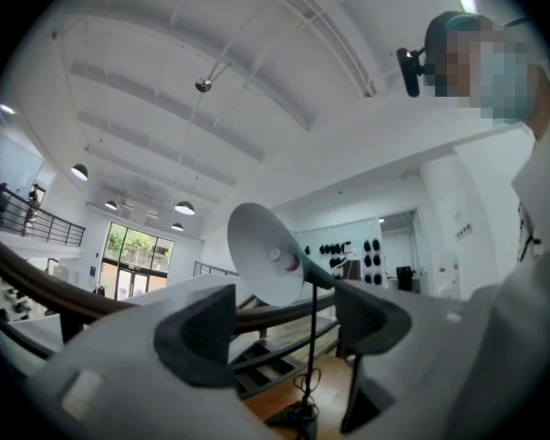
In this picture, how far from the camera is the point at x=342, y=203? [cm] approximately 342.8 centimetres
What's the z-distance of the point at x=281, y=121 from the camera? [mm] approximately 2280 millimetres
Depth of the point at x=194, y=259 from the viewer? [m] approximately 5.838 metres
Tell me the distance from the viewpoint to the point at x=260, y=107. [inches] approximately 83.1 inches
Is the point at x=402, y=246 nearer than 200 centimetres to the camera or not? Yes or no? no
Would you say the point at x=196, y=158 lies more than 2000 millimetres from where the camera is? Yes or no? yes
